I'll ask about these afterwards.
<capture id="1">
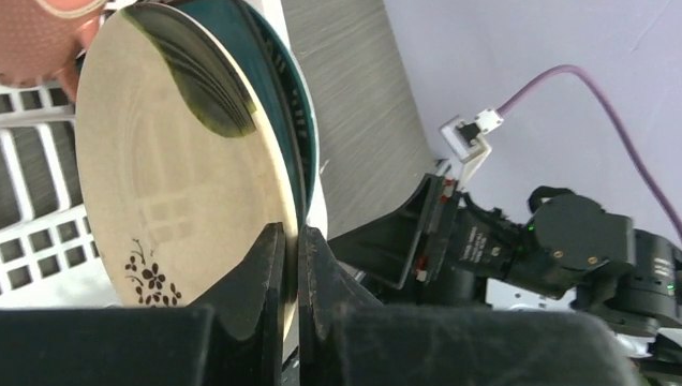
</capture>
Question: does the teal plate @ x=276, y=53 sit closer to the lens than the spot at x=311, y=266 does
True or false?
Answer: false

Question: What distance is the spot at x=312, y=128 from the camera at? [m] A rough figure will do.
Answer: 0.26 m

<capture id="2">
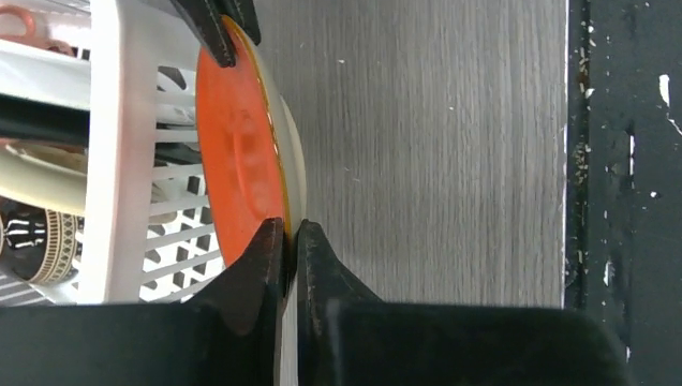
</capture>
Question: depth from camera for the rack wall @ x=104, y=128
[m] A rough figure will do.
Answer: 0.19 m

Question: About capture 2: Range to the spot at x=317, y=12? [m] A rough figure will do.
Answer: 0.30 m

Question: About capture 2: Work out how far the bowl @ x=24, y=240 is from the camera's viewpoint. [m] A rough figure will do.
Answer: 0.39 m

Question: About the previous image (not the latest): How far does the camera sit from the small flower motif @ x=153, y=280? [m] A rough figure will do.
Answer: 0.20 m

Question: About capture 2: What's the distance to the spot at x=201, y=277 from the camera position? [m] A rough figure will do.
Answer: 0.31 m

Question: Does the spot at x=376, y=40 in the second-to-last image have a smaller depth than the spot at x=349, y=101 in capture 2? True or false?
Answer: false

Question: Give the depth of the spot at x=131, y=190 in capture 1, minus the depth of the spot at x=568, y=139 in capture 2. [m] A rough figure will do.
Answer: -0.05 m

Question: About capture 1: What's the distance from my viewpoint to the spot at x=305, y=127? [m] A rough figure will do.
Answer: 0.25 m

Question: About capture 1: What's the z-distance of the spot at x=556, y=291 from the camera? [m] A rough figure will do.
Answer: 0.41 m

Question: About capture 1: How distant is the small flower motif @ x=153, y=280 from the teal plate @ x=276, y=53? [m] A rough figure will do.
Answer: 0.13 m

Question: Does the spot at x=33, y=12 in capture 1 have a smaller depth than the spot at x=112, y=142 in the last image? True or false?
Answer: false

